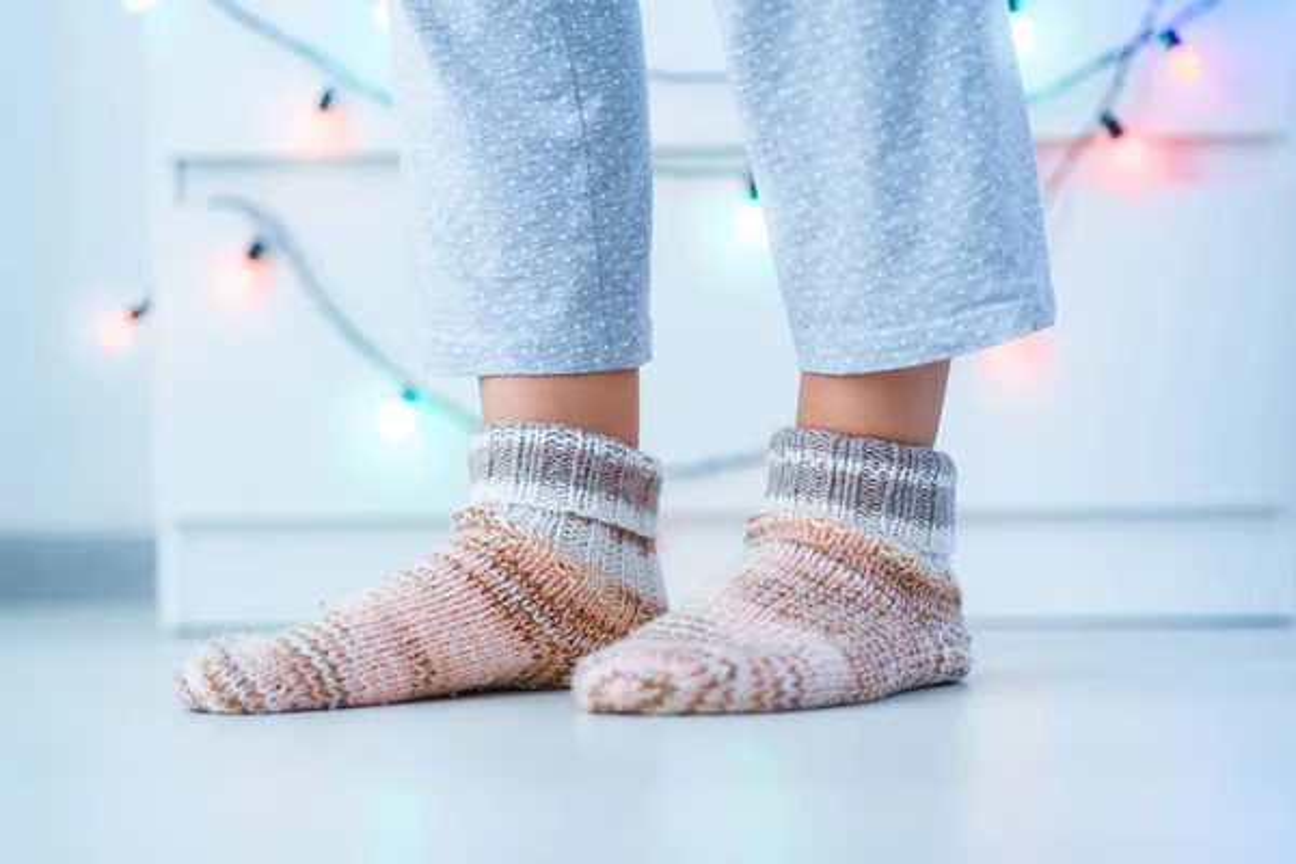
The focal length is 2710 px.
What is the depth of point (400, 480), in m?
1.842
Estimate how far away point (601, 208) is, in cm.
133.3
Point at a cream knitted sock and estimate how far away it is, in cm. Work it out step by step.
Location: (474, 588)
Edges: (197, 709), (655, 497)
Size in the image = √((655 − 197)² + (709 − 497)²) = 505 px
Actual size ≈ 24.6 cm
Distance = focal length × actual size ÷ size in the image = 2710 × 24.6 ÷ 505 = 132.0 cm
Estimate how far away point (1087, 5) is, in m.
1.823
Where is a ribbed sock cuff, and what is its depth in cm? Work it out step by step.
Location: (564, 474)
Edges: (469, 452), (659, 495)
Size in the image = √((659 − 469)² + (495 − 452)²) = 195 px
Actual size ≈ 9.6 cm
Distance = focal length × actual size ÷ size in the image = 2710 × 9.6 ÷ 195 = 133.4 cm
